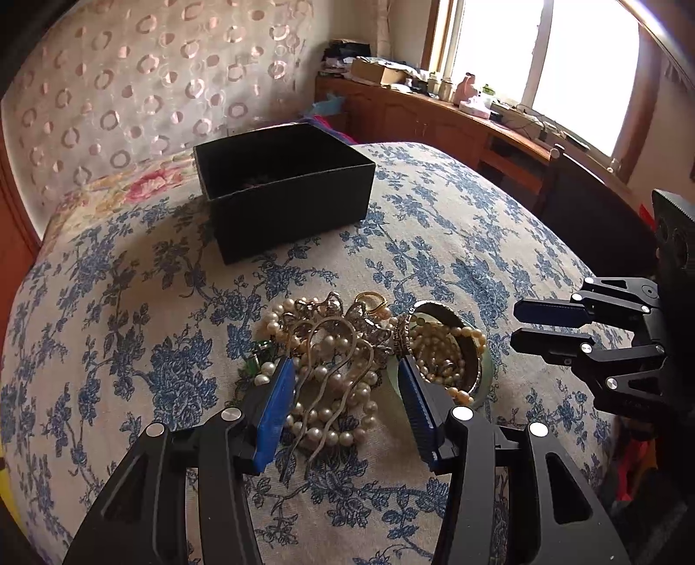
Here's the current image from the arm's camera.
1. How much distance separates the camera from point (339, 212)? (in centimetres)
20.8 centimetres
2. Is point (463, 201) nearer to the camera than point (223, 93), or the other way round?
point (463, 201)
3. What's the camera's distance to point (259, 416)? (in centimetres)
7.5 centimetres
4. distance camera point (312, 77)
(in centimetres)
161.3 centimetres
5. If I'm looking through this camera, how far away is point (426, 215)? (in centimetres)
25.4 centimetres
